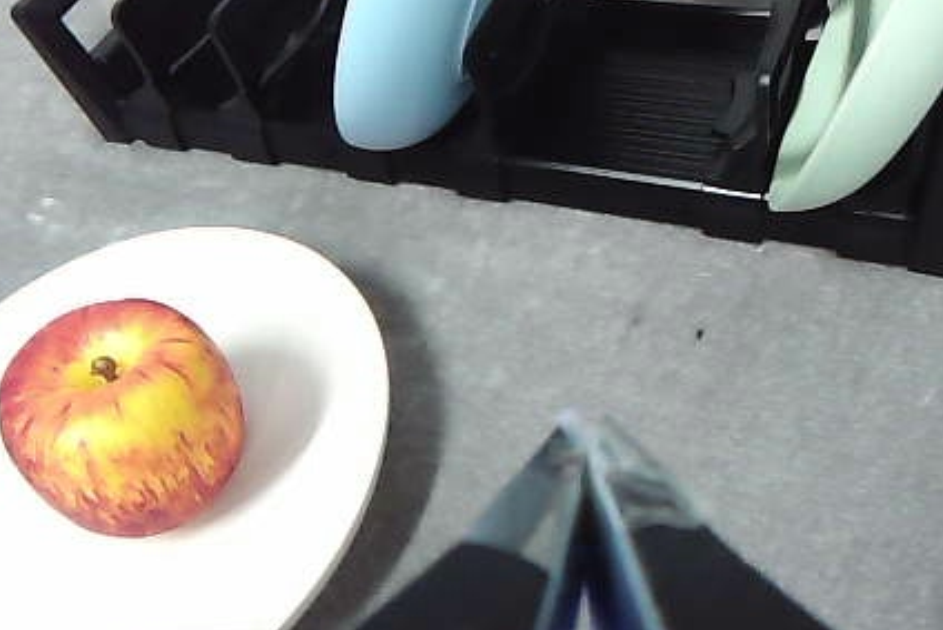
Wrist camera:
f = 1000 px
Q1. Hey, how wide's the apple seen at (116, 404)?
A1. 0.078 m.

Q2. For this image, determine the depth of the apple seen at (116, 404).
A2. 0.307 m.

